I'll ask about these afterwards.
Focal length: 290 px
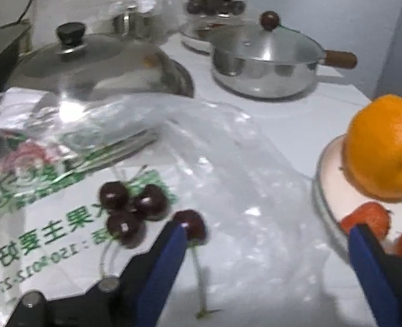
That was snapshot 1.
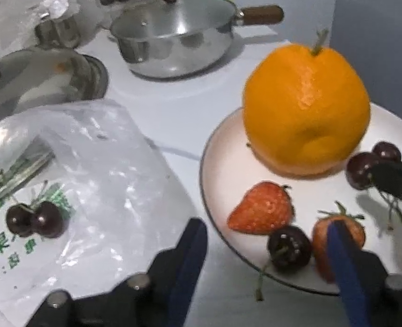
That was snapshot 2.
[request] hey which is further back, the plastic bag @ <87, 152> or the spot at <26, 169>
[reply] the spot at <26, 169>
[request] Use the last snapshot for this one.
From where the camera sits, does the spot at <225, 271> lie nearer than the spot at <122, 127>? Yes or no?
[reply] yes
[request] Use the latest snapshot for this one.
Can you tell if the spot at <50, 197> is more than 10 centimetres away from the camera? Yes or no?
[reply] yes
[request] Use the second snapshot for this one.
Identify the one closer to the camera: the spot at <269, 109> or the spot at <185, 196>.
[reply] the spot at <269, 109>
